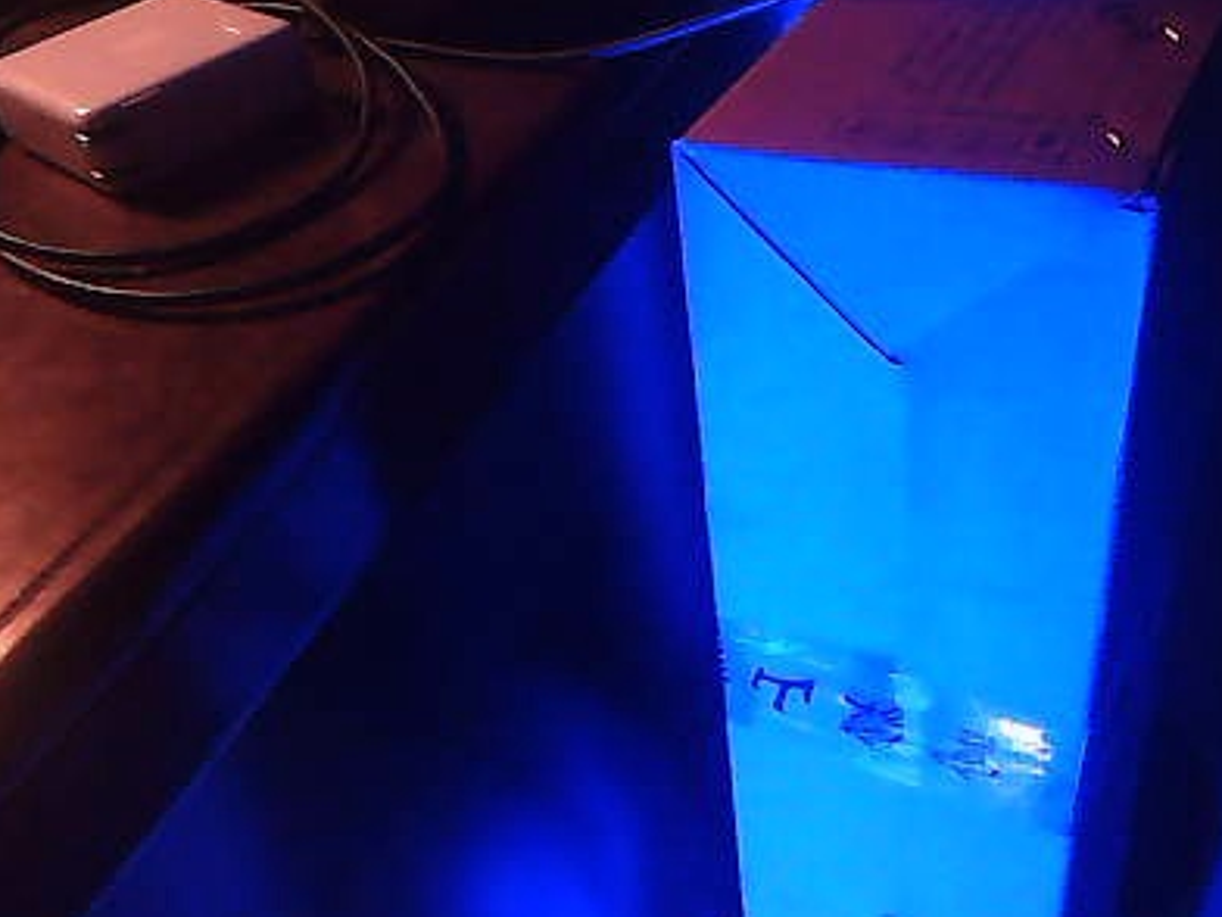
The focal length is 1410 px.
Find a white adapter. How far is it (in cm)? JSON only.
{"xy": [148, 88], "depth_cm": 42.7}
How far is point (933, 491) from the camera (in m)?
0.37
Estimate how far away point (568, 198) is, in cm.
44.4
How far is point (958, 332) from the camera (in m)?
0.34
